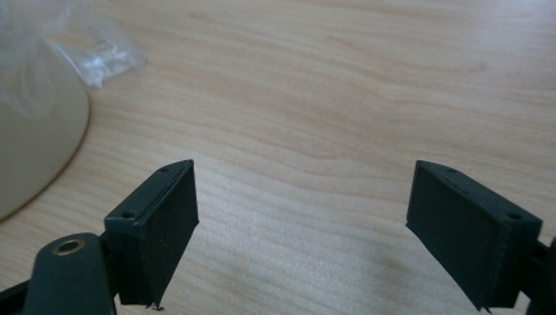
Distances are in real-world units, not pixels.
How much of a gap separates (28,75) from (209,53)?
10.7 centimetres

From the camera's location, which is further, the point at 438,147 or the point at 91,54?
the point at 91,54

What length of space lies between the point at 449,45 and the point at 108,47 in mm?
234

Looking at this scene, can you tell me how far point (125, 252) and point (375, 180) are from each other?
0.111m

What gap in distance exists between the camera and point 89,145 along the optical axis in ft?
0.540

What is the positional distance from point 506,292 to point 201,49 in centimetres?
20.5

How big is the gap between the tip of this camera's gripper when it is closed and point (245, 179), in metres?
0.040

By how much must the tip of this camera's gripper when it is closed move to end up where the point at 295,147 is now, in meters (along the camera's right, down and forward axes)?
(0.001, -0.014, 0.039)

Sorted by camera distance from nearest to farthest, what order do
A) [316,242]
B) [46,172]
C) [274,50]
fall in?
[316,242] < [46,172] < [274,50]

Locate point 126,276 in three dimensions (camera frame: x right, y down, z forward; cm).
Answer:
(-3.5, 2.8, 6.6)

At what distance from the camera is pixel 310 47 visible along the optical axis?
19.2cm

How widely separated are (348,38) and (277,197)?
12.5cm

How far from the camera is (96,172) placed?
15.4 cm

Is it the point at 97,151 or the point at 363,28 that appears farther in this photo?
the point at 363,28

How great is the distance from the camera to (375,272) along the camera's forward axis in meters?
0.117

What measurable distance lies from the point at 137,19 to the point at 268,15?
0.109 meters

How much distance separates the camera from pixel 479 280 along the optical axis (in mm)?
69

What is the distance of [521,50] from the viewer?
6.90 inches

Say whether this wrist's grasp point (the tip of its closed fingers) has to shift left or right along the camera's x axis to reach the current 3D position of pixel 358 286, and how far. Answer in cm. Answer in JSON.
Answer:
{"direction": "right", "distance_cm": 2.4}

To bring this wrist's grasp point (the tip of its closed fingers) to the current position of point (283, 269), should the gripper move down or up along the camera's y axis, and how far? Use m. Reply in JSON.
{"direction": "down", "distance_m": 0.039}

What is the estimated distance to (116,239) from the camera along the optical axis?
64mm

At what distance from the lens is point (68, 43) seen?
0.733 ft

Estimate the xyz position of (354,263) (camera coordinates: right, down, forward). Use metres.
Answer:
(0.033, 0.044, 0.119)

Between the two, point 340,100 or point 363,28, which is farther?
point 363,28

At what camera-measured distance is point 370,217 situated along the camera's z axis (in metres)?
0.129

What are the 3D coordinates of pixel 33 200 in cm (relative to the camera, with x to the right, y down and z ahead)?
(-12.7, 2.2, 14.8)

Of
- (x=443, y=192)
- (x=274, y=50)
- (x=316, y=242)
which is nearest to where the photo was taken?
(x=443, y=192)
